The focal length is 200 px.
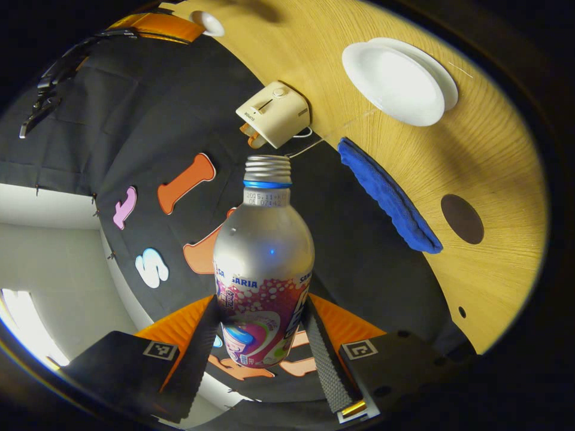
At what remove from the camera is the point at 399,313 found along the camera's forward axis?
0.423 metres

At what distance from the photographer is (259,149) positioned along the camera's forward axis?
620 millimetres

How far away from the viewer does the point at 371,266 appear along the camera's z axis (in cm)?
47.1

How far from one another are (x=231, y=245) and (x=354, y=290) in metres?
0.485

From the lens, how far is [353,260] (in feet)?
1.595

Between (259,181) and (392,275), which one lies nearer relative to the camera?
(259,181)

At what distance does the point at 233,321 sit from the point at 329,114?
1.513 ft

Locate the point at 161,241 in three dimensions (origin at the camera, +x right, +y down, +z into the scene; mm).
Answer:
(-516, 124, 652)

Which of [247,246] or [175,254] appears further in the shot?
[175,254]

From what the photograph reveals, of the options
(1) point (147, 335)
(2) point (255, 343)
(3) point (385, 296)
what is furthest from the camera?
(3) point (385, 296)

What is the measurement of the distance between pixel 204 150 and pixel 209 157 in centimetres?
5.6

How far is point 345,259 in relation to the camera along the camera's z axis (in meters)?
0.491

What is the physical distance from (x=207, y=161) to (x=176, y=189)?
0.184 meters

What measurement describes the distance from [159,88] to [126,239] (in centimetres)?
84.5

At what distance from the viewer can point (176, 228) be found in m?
0.639

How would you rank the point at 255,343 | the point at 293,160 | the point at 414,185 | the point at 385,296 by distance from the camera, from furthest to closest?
the point at 293,160 → the point at 385,296 → the point at 414,185 → the point at 255,343

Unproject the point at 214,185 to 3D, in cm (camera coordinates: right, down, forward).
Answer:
(-25.9, -12.2, 63.4)

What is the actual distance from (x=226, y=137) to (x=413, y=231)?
71.8cm

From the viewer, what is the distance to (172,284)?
62.4 centimetres

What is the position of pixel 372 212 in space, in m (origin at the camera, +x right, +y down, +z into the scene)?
(0.243, -0.011, 0.500)

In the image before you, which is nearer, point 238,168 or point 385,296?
point 385,296

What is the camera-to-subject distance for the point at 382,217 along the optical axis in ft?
1.612

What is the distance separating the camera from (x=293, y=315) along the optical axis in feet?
0.356
